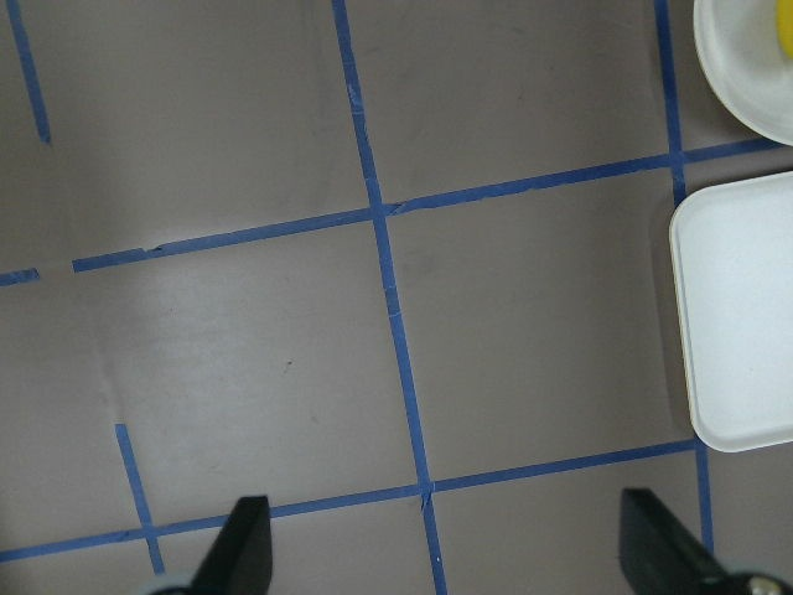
How would the gripper need to translate, in its own coordinates, for its tips to touch the shallow white plate at (731, 232)? 9.9 inches right, 3.0 inches up, 12.1 inches forward
